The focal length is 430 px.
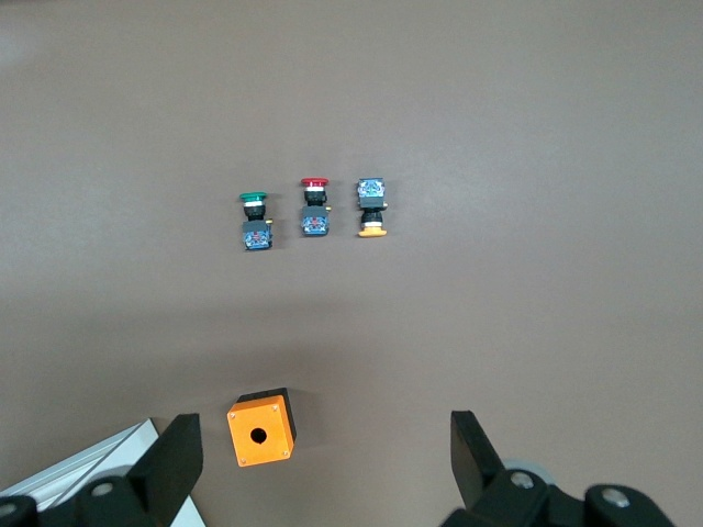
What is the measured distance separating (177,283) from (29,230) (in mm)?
231

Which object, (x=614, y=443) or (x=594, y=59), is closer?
(x=594, y=59)

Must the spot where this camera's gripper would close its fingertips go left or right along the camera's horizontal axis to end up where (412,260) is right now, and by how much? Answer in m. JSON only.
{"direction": "right", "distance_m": 0.094}

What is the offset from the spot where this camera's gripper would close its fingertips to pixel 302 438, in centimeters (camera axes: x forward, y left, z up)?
(46.8, 6.6, -19.9)

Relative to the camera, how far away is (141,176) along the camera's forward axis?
1.985 feet

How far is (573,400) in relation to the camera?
61.8 centimetres

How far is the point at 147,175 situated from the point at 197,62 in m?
0.17

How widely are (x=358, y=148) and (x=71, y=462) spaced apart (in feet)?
2.02

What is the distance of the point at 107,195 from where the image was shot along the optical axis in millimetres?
608

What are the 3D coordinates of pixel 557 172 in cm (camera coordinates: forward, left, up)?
(59.3, -28.5, 13.0)

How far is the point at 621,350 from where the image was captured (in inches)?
24.05

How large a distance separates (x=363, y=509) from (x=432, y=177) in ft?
1.66

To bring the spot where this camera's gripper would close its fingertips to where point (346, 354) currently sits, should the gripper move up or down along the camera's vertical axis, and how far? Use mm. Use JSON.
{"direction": "down", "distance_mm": 70}

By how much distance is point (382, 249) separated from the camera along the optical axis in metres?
0.61

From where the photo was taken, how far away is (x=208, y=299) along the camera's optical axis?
2.025 feet

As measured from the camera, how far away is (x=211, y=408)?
0.63m

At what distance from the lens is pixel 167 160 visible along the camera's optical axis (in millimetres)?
603

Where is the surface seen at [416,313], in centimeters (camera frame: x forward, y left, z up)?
(61.3, -9.0, -6.9)

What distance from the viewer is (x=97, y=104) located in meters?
0.60

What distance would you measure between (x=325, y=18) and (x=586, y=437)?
0.71 meters

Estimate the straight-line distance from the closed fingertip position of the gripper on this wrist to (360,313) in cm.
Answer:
45.1

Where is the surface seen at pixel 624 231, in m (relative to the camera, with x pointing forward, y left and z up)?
(0.597, -0.383, 0.048)

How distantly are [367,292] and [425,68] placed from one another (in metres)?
0.32

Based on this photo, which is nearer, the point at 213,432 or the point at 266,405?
the point at 266,405
